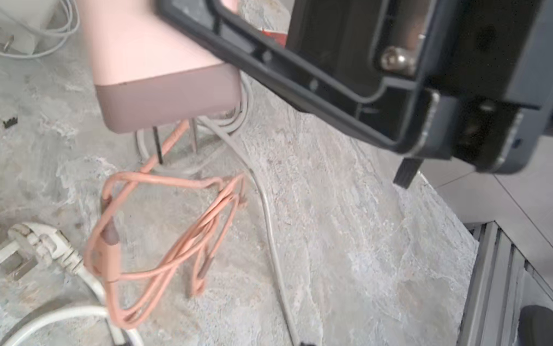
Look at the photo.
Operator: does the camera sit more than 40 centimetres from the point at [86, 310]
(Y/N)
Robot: N.
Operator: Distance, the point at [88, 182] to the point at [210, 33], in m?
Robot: Roughly 0.233 metres.
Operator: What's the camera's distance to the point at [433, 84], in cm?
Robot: Roughly 11.3 centimetres.
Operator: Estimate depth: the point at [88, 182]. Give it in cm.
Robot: Roughly 27.4 centimetres.
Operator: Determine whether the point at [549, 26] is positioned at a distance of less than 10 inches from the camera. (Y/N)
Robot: Y.
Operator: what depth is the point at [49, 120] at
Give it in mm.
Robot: Roughly 271 millimetres.
